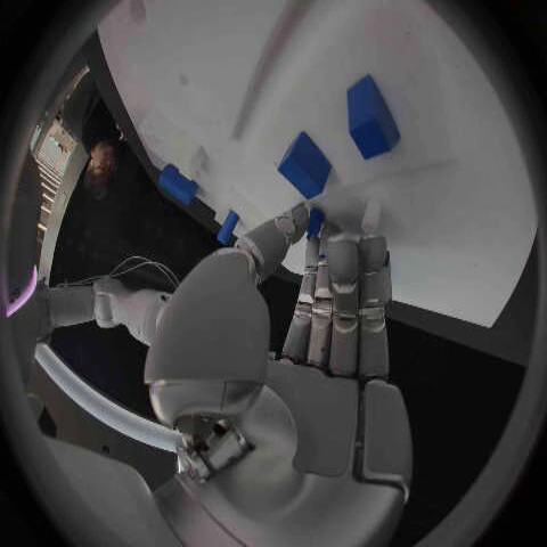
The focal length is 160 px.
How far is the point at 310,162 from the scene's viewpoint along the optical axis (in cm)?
6.1

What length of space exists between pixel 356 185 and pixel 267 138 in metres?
0.06

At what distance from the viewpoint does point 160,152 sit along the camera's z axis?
0.429 ft

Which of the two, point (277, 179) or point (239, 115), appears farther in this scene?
point (277, 179)

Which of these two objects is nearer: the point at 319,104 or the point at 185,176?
the point at 319,104

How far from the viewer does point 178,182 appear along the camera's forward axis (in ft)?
0.60

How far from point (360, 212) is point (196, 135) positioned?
0.14 m

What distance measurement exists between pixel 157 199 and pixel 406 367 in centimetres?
123.7

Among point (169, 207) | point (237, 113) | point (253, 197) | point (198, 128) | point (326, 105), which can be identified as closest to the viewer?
point (326, 105)

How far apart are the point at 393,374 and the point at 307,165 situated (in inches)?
22.76

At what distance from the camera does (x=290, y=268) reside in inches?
14.24

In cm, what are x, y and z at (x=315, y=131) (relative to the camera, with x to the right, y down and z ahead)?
(1.7, -5.0, 5.6)

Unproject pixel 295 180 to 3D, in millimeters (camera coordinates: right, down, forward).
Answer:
(9, -34, 66)

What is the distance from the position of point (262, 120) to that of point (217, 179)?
0.11 meters

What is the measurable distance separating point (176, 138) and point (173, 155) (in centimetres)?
3.1

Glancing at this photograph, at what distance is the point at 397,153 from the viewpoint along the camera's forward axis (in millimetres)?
42

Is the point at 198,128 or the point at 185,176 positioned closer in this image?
the point at 198,128

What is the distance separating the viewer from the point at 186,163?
11.9cm

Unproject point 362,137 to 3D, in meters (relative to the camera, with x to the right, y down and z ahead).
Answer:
(0.024, -0.031, 0.033)

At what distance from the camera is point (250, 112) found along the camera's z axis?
6.7 cm

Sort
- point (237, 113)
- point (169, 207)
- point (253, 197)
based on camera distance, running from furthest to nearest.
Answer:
point (169, 207), point (253, 197), point (237, 113)

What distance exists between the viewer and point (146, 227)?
63.8 centimetres

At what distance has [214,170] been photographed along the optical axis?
0.473 feet
